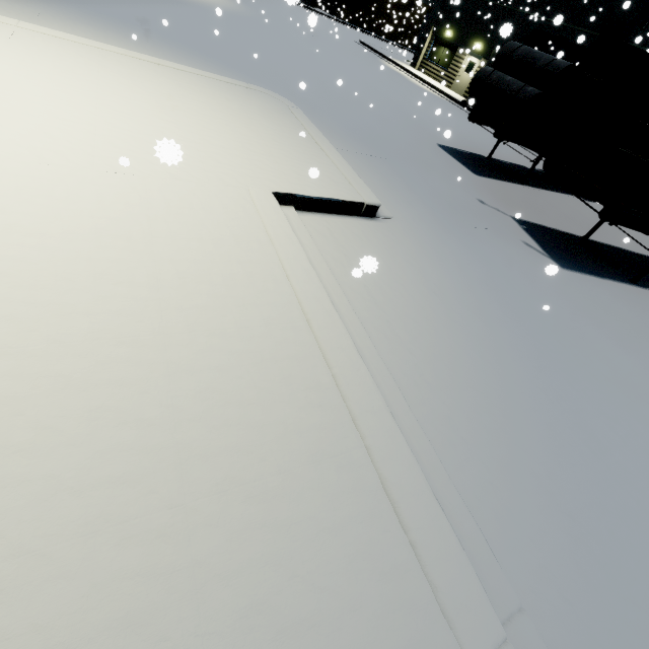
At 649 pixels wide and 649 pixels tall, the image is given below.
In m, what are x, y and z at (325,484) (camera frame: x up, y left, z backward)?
(-1.06, 0.00, -2.15)

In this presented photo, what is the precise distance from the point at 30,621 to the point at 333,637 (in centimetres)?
136

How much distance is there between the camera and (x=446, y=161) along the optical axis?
10266 millimetres

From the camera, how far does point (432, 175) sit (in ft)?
28.6

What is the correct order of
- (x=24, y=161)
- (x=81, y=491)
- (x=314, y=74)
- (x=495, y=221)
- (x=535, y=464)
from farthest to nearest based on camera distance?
1. (x=314, y=74)
2. (x=495, y=221)
3. (x=24, y=161)
4. (x=535, y=464)
5. (x=81, y=491)

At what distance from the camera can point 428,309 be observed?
4355 millimetres

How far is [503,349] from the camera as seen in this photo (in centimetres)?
430

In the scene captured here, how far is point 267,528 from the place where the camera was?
6.19 feet

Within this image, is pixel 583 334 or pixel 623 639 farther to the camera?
pixel 583 334

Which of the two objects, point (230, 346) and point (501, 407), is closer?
point (230, 346)

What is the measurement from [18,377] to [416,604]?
273 cm

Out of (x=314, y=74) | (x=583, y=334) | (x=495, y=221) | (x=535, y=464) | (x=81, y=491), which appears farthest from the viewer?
(x=314, y=74)

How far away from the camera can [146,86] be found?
19.2ft

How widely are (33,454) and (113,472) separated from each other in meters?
0.41

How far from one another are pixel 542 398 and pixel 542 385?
212 mm

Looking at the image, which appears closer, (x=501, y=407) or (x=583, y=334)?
(x=501, y=407)

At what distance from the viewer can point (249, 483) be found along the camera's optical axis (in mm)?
2000

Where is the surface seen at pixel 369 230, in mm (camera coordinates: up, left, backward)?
(1557, -749, -5387)

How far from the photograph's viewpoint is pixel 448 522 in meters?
2.21

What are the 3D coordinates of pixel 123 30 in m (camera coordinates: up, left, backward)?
(7.89, 5.41, -8.73)

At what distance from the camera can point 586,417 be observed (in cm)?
390

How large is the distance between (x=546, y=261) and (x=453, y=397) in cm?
544

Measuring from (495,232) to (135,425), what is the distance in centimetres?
774
